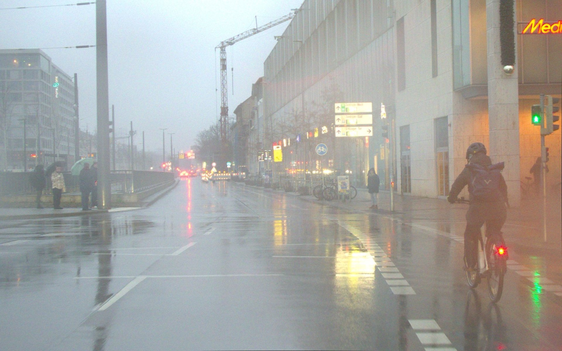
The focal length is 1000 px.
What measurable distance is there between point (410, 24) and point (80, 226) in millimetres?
22157

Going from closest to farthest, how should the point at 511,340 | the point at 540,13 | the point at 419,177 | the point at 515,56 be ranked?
the point at 511,340
the point at 515,56
the point at 540,13
the point at 419,177

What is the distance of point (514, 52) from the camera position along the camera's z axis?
35385 mm

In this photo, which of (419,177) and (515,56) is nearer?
(515,56)

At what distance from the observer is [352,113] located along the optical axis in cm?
4730

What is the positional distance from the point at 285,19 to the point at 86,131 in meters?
18.7

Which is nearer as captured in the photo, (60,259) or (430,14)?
(60,259)

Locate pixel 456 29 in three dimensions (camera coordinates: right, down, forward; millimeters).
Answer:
(7441, -5959, 42172)

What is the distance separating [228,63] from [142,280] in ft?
115

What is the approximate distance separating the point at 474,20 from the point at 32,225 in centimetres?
2466

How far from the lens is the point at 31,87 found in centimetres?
2983

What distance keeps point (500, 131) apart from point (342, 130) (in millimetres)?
12052

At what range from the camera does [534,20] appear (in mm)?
39024

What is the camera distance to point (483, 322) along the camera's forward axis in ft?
32.5

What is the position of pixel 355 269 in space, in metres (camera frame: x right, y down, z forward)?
(3.62, 4.59, 47.43)

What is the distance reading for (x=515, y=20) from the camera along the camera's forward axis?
3535 centimetres

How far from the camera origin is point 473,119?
41.5 m

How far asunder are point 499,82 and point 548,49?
419 centimetres

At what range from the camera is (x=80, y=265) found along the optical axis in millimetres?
30030

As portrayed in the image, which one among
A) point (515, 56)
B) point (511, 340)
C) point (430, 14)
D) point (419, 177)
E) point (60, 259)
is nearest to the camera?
point (511, 340)

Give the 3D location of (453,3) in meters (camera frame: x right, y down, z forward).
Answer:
(7.40, -7.12, 42.65)

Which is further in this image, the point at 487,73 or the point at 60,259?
the point at 487,73

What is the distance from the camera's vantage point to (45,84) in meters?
30.0
